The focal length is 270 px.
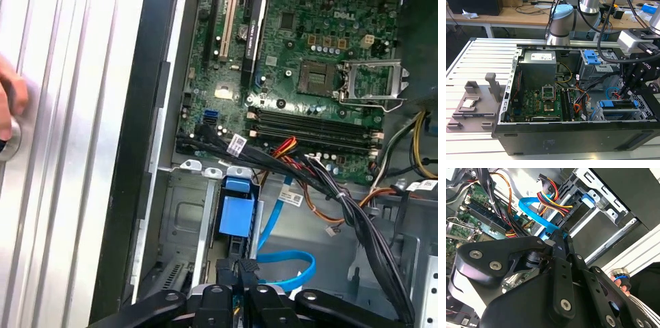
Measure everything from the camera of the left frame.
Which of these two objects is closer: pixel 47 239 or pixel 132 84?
pixel 132 84

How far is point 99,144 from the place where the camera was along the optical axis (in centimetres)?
36.0

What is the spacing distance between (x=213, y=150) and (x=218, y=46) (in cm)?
14.2

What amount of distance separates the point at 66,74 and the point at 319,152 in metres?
0.342

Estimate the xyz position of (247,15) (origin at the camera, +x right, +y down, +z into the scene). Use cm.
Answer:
(3.7, -18.5, 33.0)

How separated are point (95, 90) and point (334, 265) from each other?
0.384 meters

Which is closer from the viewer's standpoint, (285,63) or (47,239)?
(285,63)

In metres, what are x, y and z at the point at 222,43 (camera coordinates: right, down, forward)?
(0.006, -0.149, 0.325)

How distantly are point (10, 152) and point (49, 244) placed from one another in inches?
5.20

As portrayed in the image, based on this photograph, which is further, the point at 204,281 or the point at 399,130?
the point at 399,130

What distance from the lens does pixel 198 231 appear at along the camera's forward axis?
0.346m

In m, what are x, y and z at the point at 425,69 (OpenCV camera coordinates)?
(0.215, -0.101, 0.277)

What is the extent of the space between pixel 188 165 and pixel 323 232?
22.9 centimetres

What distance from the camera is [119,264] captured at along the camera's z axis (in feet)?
0.577

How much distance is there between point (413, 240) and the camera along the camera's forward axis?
9.84 inches

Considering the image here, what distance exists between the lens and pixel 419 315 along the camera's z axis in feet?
0.600

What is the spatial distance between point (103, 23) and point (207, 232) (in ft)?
1.075

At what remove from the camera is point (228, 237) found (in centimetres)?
19.6

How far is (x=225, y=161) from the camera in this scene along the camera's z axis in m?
0.281

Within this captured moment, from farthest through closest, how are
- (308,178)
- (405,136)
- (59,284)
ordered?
1. (59,284)
2. (405,136)
3. (308,178)

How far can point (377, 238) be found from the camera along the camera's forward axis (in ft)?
0.794

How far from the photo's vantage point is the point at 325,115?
0.331 m

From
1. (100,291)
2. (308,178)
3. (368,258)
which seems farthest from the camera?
(308,178)
